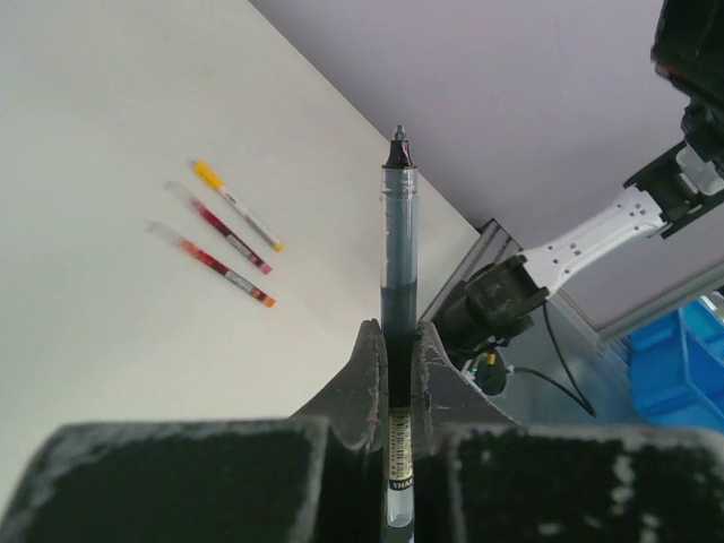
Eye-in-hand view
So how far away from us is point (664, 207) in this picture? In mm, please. 535 millimeters
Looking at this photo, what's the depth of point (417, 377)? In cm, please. 9.9 centimeters
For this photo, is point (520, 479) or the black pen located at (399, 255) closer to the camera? point (520, 479)
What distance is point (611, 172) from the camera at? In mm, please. 739 millimeters
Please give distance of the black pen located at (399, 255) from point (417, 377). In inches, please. 1.3 inches
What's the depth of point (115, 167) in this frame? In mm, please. 535 millimeters
